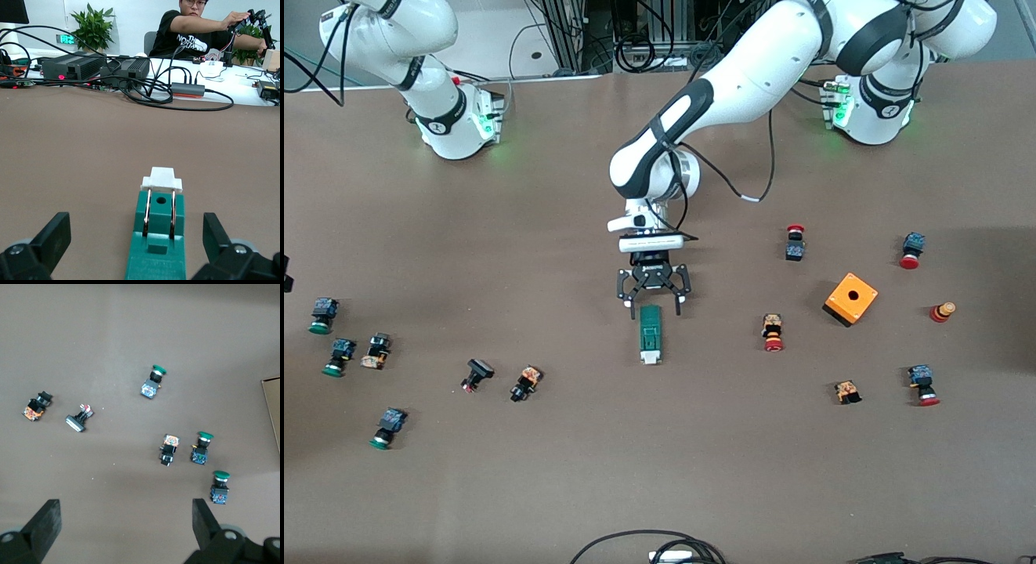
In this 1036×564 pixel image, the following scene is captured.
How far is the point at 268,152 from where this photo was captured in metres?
0.37

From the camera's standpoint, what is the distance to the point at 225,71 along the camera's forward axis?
98.5cm

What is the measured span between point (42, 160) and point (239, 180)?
0.28 meters

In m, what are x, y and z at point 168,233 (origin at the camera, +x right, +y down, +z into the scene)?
(0.024, 0.077, 0.182)

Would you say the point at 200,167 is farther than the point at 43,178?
Yes

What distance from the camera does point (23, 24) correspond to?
2.360ft

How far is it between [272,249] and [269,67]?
1076 mm

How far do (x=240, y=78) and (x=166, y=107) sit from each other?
53.7 cm

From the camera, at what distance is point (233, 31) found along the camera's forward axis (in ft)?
3.71

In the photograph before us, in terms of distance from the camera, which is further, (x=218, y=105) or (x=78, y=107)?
(x=218, y=105)

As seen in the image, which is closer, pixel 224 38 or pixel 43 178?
pixel 43 178

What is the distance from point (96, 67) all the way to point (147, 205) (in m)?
0.68

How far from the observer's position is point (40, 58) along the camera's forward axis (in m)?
0.92

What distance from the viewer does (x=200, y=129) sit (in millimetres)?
435

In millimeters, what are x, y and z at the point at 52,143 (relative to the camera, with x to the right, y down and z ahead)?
(-140, 5, 373)

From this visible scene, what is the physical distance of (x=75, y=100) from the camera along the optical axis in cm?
55.0

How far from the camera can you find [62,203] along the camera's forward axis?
257 millimetres

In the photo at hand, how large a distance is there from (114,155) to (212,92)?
40.5 cm

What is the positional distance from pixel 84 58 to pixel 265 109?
1.884ft

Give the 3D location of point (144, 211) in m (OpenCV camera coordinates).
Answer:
(0.004, 0.059, 0.187)

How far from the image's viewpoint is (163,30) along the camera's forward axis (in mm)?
1516

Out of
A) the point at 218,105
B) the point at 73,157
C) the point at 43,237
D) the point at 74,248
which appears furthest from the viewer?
the point at 218,105

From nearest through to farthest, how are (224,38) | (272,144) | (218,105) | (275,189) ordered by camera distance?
(275,189) < (272,144) < (218,105) < (224,38)
